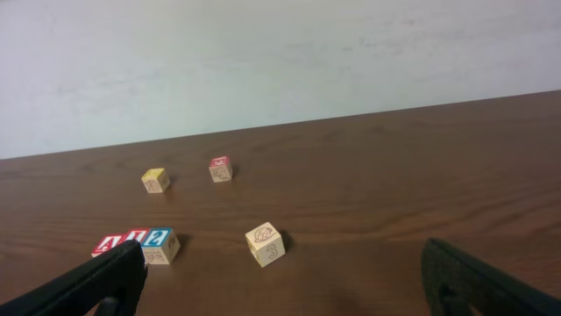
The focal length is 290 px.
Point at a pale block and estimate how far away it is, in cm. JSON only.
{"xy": [264, 237], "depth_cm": 30.3}
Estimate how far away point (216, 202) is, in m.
0.425
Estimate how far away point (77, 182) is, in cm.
56.4
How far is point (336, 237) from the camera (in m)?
0.325
